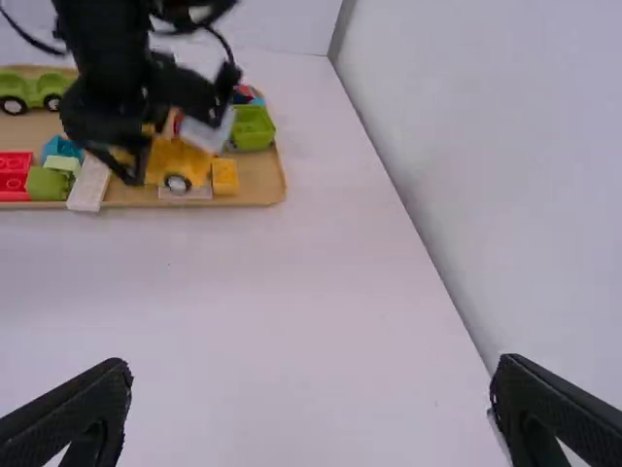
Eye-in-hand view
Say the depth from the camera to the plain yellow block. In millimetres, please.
497
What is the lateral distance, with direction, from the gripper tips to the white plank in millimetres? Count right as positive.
-263
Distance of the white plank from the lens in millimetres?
443
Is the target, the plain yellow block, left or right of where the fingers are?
left
